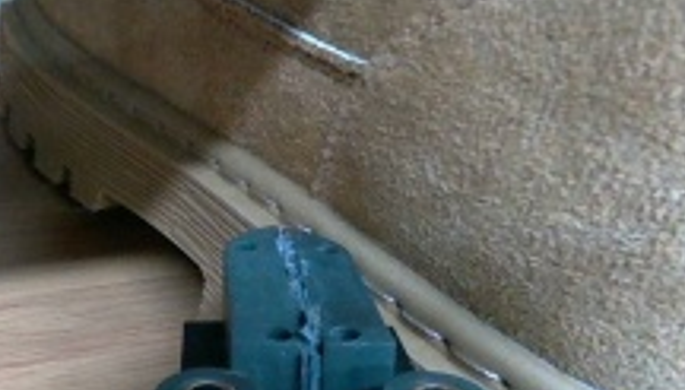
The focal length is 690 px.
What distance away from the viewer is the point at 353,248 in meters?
0.12

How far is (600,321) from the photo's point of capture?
11.2cm

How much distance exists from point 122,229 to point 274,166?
5.7 centimetres

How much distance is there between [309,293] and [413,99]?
49 millimetres

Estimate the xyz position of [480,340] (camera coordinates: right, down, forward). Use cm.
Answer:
(2.1, 2.3, 10.9)

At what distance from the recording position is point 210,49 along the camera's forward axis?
0.475 feet

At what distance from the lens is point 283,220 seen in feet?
0.43

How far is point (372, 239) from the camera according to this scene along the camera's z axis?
0.12 metres

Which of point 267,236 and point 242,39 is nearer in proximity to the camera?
point 267,236

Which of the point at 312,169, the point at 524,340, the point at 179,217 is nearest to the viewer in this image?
the point at 524,340

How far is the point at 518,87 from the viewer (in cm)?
11.8

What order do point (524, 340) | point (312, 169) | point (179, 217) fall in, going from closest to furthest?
point (524, 340), point (312, 169), point (179, 217)

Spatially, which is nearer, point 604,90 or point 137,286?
point 604,90

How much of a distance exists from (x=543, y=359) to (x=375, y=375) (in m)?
0.04

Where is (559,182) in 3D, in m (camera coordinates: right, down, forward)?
(0.034, -0.002, 0.117)

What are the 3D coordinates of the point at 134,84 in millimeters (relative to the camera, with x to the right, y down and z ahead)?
(-49, -26, 158)

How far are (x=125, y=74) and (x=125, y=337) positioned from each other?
62 mm

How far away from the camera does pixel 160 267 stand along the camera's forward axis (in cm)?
16.3

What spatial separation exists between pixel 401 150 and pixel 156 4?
0.06 metres

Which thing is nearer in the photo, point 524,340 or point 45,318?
point 524,340

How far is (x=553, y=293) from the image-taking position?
11.8 cm

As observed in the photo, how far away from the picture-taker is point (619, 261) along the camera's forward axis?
11.7cm
